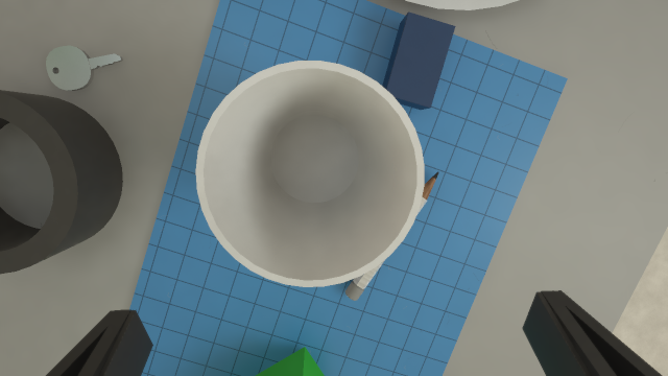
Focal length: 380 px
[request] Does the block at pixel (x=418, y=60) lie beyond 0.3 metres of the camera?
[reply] no
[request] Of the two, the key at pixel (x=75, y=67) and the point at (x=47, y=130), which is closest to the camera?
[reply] point at (x=47, y=130)
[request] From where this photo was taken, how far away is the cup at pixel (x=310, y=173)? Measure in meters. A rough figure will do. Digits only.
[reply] 0.25
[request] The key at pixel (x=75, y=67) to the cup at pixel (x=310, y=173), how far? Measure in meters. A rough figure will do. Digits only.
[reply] 0.16
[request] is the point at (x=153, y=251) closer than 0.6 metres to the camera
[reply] yes
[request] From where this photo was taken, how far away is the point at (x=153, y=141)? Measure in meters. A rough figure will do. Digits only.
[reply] 0.25
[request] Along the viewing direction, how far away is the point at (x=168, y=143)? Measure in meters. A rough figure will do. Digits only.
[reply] 0.25
